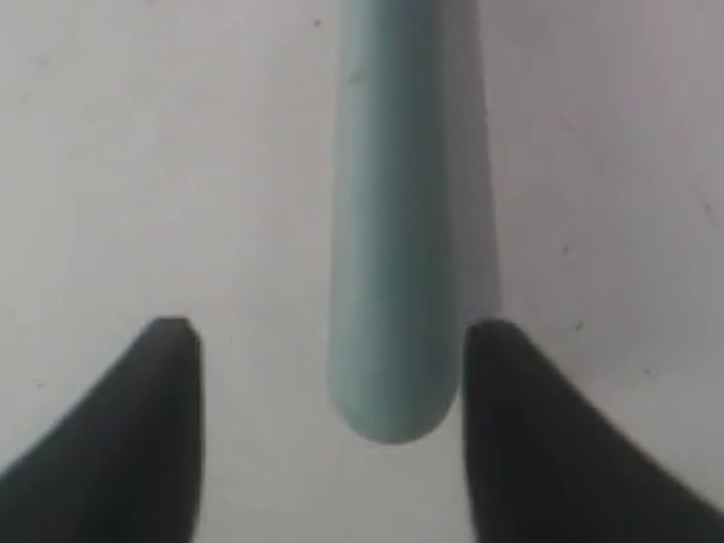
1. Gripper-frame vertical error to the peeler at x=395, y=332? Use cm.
The gripper should go 2.5 centimeters down.
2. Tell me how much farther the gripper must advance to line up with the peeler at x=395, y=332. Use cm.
Roughly 5.5 centimeters ahead of the tips.
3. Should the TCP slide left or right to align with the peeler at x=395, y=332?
Right, as far as I can tell.
